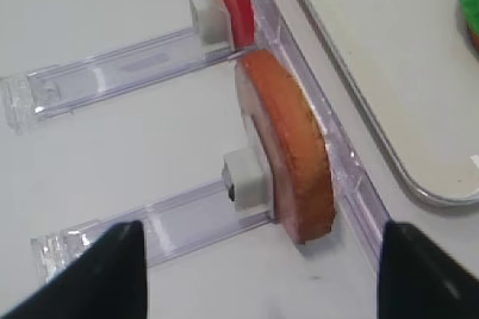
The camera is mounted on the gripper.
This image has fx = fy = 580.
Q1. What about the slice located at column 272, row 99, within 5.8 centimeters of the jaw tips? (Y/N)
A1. N

